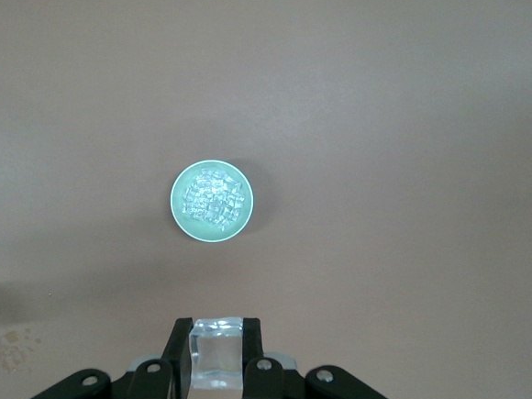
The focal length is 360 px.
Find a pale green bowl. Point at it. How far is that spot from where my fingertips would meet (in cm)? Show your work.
Where the fingertips would meet: pixel (217, 338), depth ≈ 16.4 cm
Pale green bowl: pixel (203, 230), depth ≈ 60.4 cm
Forward = object depth − fingertip depth = 60.4 − 16.4 = 44.0 cm
Right of the fingertips ≈ -5.3 cm
Down from the fingertips ≈ -2.3 cm
Total distance = √(forward² + right² + down²) = √(44.0² + (-5.3)² + (-2.3)²) = 44.4 cm
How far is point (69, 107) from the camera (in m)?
0.60
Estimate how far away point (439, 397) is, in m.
0.69
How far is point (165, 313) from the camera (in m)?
0.66
